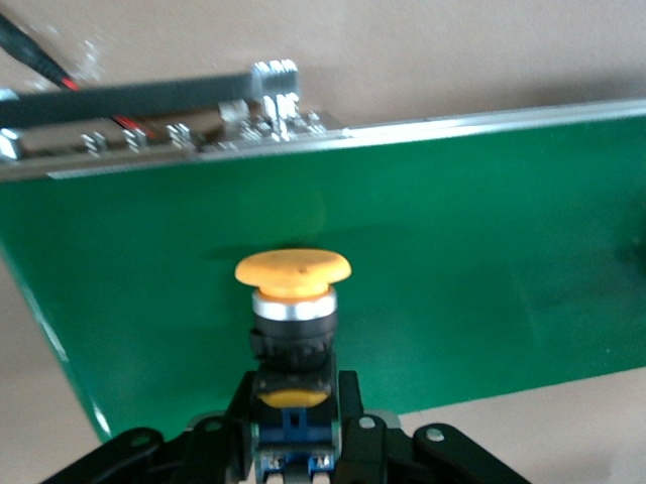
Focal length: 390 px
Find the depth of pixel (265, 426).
~12.1 cm

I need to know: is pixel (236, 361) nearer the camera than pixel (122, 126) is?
No

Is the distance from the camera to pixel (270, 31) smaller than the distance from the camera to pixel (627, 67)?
Yes

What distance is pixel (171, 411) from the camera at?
~18.4 cm

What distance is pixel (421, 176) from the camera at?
~15.2 cm

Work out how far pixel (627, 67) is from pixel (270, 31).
~20.1 cm

